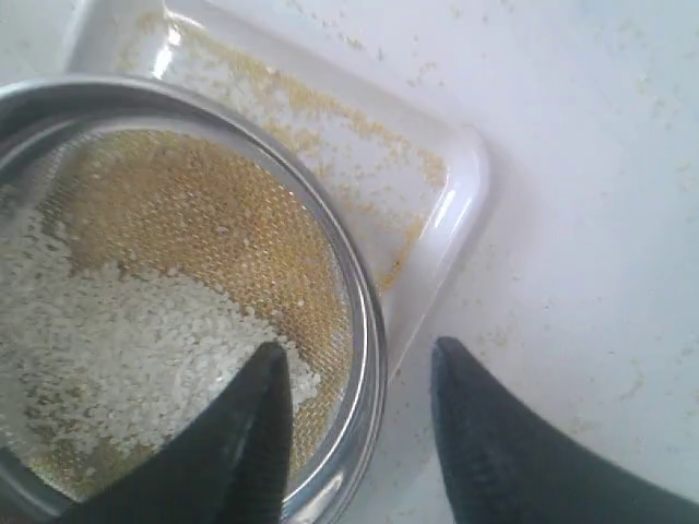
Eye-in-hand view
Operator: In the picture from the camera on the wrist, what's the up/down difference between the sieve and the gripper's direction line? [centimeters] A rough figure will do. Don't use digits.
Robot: Three centimetres up.
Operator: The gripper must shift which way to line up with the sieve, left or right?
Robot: Left.
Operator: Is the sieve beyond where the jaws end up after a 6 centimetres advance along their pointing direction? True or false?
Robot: True.
